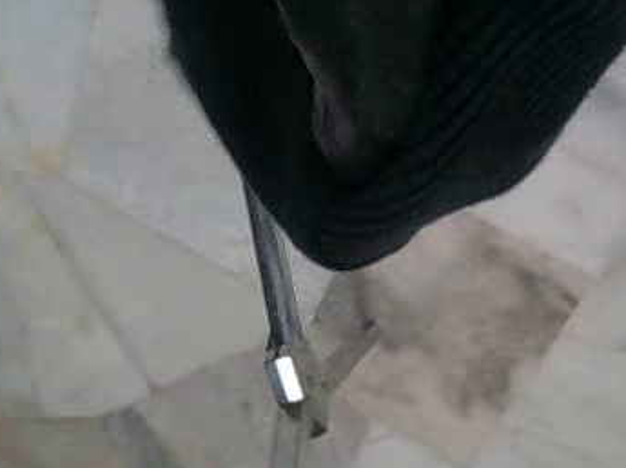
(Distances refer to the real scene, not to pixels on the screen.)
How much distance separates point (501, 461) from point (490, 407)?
0.108 m

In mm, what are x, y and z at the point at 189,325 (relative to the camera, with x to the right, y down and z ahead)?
(-141, 106, 866)

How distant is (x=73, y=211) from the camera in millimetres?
793

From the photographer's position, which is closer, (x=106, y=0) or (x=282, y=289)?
(x=282, y=289)

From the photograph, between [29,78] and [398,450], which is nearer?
[29,78]

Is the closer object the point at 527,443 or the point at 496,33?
the point at 496,33

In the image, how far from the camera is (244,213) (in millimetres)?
781

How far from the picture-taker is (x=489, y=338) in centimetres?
84.5

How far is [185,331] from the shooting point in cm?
87.1

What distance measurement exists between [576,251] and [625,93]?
18.7cm

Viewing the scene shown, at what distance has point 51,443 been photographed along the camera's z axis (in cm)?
97.3

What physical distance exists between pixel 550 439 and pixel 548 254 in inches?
11.92

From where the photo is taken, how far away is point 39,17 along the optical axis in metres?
0.685

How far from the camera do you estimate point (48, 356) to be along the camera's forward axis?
2.970 feet

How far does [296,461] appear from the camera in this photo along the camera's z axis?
0.396 meters

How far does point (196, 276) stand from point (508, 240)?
35.0cm

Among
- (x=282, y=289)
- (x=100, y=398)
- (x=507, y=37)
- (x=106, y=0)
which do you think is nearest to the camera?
(x=507, y=37)

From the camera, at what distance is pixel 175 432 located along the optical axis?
3.133 feet

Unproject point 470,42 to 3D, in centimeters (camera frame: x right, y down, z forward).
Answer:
(1.5, -1.8, 6.5)

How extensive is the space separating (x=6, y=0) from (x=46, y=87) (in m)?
0.082

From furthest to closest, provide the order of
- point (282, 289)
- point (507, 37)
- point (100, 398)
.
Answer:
1. point (100, 398)
2. point (282, 289)
3. point (507, 37)

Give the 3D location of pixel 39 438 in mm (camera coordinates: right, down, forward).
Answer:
(-347, 261, 969)

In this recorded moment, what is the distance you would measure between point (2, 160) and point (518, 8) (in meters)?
0.773
